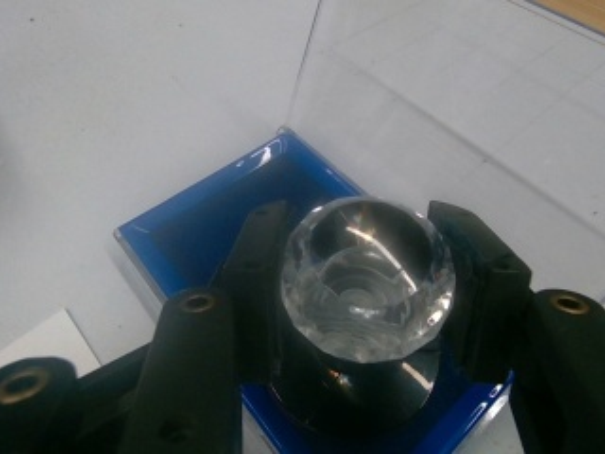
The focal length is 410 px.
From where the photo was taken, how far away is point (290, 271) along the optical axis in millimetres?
85

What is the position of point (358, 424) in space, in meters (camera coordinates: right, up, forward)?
(0.013, -0.045, 0.094)

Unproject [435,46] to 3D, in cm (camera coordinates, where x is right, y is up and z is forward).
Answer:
(8.4, 11.4, 25.4)

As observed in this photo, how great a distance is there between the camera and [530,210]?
0.592ft

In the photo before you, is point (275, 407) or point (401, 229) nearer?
point (401, 229)

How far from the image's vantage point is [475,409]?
0.120 meters

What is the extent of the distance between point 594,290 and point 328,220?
133 millimetres

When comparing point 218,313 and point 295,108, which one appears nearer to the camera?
point 218,313

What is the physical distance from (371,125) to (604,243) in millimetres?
120

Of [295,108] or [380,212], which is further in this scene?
[295,108]

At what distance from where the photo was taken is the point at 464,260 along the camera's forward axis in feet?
0.266

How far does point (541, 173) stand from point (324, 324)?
16.6cm

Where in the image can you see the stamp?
[363,279]

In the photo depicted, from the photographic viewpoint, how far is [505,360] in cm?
7.7

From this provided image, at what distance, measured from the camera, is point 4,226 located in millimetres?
182

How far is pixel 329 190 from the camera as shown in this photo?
6.68 inches

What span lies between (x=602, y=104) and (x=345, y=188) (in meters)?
0.168

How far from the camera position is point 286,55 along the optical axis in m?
0.250
